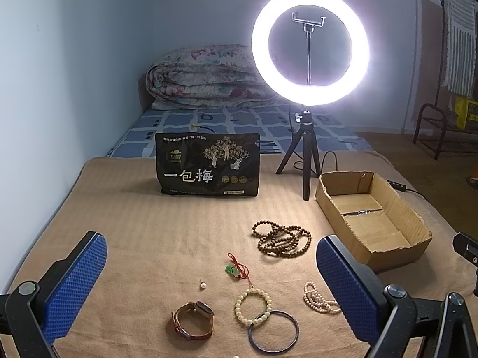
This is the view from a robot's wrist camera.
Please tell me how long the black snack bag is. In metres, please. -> ~0.23 metres
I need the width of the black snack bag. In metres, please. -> ~0.14 metres
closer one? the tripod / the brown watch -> The brown watch
